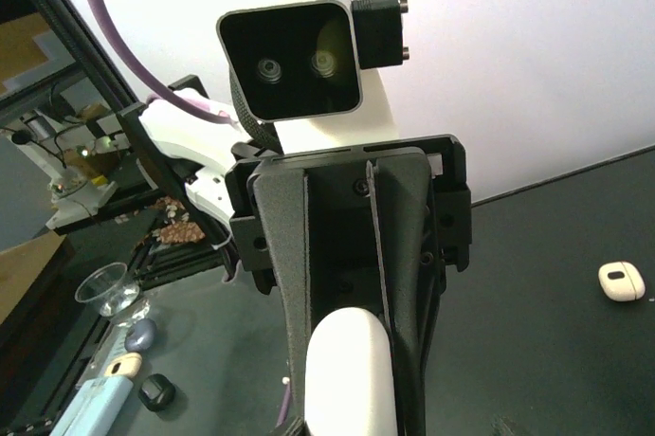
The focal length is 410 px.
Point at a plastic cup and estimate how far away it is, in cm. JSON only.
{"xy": [109, 291], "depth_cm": 70.6}
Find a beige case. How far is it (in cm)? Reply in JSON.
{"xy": [125, 365], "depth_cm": 62.4}
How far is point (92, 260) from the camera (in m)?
2.220
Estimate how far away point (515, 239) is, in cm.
62.8
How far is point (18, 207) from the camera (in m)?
2.862
